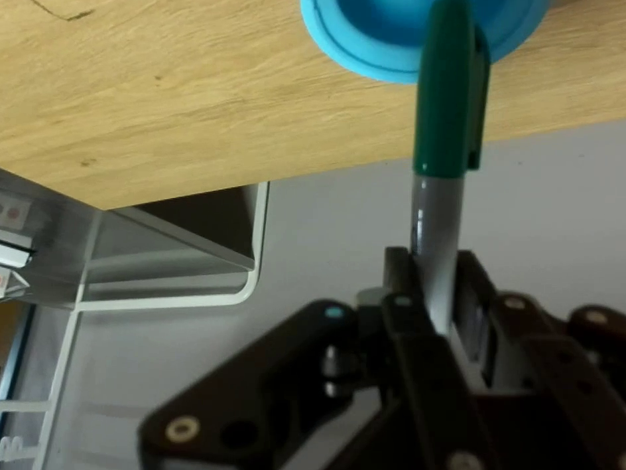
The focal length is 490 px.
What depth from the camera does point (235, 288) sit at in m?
1.043

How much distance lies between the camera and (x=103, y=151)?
52.0 cm

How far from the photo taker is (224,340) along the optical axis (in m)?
1.019

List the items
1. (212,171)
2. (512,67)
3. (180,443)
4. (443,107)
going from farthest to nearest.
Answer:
1. (212,171)
2. (512,67)
3. (443,107)
4. (180,443)

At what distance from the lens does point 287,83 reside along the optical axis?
38.5 centimetres

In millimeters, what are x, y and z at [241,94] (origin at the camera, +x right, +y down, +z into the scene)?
(-59, -116, 404)

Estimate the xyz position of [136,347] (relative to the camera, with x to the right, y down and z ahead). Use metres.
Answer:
(-0.414, 0.265, 1.164)

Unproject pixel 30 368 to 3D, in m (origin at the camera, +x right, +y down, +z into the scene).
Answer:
(-0.904, 0.428, 1.596)

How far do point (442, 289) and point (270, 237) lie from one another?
2.890ft

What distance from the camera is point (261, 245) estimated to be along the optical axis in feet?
3.370

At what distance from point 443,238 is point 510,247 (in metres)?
0.629

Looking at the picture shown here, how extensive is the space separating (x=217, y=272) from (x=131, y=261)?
0.171 m

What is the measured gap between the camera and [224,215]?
94.7 cm

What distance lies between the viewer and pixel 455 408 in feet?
0.262

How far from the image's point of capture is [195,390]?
95mm

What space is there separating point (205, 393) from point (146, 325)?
1.147m

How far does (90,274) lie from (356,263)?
0.638m

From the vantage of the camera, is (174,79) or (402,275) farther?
(174,79)

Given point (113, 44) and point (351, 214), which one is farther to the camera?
point (351, 214)

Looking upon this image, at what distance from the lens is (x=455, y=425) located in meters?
0.075

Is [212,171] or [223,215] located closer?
[212,171]

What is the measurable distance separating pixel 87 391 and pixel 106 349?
11.6cm

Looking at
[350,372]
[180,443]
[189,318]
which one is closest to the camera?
[180,443]
